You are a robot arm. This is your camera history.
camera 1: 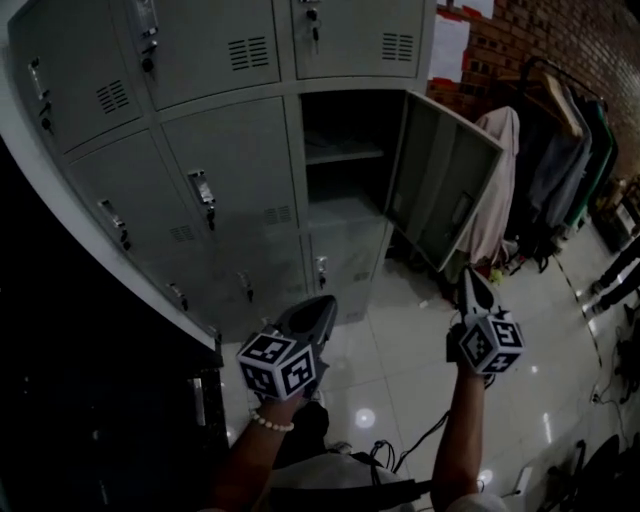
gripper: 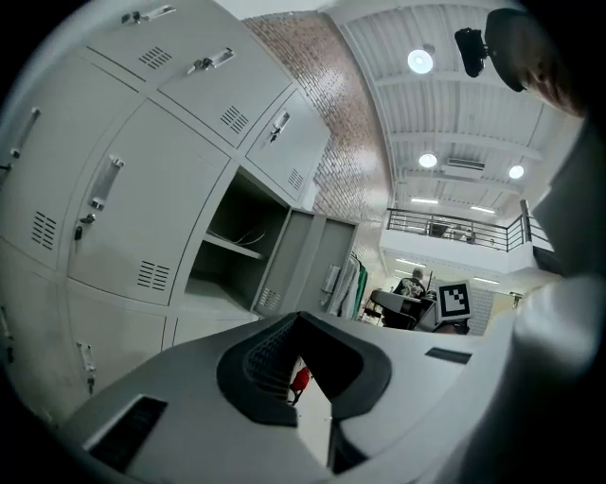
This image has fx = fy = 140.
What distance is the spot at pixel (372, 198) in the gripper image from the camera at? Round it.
296 centimetres
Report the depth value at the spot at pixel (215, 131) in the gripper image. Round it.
27 centimetres
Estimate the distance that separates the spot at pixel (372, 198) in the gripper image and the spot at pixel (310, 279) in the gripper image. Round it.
316 centimetres
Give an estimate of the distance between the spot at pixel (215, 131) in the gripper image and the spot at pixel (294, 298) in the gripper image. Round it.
53 centimetres
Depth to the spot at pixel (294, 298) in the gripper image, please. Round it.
45 centimetres
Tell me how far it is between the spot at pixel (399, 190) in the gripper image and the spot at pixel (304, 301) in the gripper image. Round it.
733 centimetres
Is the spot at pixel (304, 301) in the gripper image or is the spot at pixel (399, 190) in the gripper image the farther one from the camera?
The spot at pixel (399, 190) in the gripper image
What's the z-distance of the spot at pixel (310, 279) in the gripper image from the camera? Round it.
45 centimetres
